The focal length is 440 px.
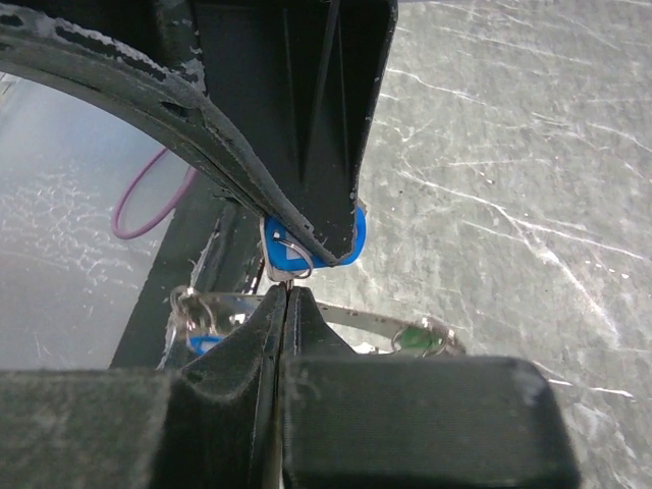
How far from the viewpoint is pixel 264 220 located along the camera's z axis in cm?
12.7

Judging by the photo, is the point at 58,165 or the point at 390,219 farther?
the point at 58,165

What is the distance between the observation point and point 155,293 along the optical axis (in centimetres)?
44.1

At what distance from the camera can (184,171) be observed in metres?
0.52

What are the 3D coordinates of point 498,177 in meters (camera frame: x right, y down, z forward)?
(0.175, -0.068, 0.454)

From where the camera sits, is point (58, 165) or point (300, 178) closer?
point (300, 178)

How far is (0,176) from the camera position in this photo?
57.3cm

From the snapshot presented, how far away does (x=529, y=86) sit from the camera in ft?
1.68

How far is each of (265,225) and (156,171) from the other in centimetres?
45.3

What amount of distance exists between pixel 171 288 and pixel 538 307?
1.124ft

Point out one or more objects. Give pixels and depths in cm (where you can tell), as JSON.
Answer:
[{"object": "blue tag", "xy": [356, 235], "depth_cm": 14.8}, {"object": "green tag", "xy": [419, 336]}, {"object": "ring", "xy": [310, 267]}]

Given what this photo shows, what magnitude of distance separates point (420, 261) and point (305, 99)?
1.077 ft

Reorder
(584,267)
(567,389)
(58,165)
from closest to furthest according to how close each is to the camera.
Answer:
1. (567,389)
2. (584,267)
3. (58,165)

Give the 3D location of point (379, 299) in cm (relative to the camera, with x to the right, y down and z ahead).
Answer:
(4.9, 5.0, 40.9)

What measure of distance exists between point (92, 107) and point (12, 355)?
1.178 feet

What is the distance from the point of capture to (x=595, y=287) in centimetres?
38.5

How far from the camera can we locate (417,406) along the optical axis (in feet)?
0.10

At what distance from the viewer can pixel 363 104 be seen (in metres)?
0.12
